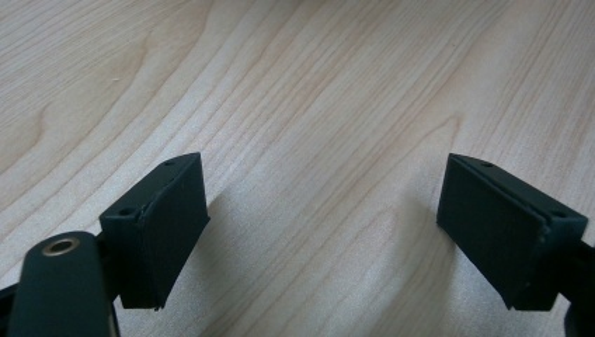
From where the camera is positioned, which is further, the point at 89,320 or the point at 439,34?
the point at 439,34

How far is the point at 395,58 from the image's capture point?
0.134m

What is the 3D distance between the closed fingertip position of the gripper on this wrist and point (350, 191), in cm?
1.1

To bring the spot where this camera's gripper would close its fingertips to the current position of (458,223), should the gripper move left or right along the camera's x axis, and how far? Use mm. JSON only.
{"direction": "right", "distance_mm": 34}

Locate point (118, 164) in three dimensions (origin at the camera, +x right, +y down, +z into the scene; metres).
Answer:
(-0.066, -0.001, 0.112)

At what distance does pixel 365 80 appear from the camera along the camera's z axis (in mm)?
129

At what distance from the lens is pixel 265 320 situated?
90 millimetres

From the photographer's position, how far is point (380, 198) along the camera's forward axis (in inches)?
4.18

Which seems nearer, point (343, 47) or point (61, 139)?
point (61, 139)

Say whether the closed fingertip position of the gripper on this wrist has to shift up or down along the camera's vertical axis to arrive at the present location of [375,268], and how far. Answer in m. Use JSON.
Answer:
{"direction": "down", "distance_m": 0.024}

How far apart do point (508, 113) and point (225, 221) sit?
0.118 metres

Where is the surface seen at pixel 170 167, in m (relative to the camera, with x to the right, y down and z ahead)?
(-0.034, 0.000, 0.081)

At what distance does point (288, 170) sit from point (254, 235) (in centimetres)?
2.6

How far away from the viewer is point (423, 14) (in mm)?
147

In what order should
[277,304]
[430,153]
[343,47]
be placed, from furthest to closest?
[343,47], [430,153], [277,304]

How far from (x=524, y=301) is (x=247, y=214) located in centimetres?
7.7

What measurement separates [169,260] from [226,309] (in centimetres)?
3.0

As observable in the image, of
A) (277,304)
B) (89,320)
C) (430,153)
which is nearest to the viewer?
(89,320)

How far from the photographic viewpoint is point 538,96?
126 millimetres

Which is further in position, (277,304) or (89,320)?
(277,304)

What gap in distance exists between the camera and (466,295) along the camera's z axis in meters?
0.093

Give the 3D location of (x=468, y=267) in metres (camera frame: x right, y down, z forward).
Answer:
(0.054, 0.031, 0.096)

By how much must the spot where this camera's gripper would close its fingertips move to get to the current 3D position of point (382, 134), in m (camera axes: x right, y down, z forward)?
(0.023, -0.021, 0.004)

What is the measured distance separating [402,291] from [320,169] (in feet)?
0.157

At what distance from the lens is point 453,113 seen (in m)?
0.122

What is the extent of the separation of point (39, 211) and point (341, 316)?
0.107m

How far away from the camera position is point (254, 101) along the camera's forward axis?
124 millimetres
